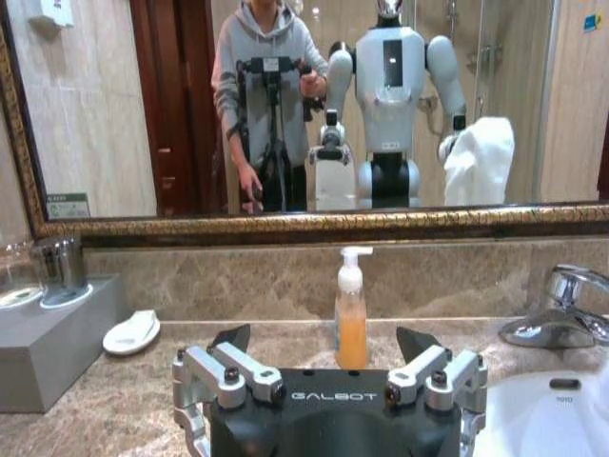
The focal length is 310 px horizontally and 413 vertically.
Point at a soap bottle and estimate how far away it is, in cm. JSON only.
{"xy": [349, 307], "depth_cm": 41.6}
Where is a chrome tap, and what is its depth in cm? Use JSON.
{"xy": [557, 315], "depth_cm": 41.7}
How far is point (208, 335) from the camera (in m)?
0.502
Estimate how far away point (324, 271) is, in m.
0.508
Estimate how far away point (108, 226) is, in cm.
51.5
